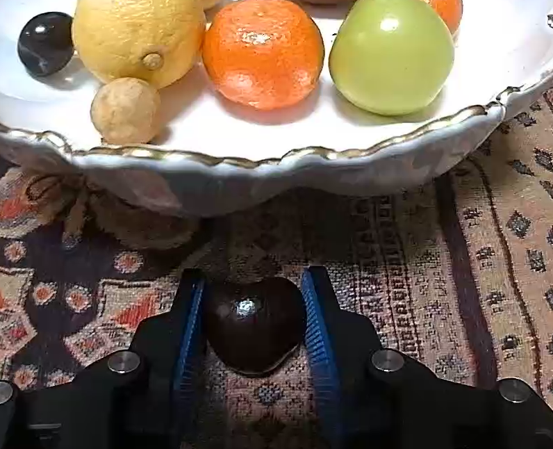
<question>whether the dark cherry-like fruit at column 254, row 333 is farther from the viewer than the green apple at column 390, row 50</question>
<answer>No.</answer>
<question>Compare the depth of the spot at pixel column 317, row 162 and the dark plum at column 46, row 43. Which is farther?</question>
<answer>The dark plum at column 46, row 43.</answer>
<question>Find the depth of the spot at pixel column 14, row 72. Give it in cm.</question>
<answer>About 14.8 centimetres.</answer>
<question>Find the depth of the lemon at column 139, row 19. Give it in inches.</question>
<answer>About 5.0 inches.</answer>
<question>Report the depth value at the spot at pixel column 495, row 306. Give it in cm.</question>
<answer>About 12.7 centimetres.</answer>
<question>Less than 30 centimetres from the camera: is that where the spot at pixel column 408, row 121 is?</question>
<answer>Yes.</answer>
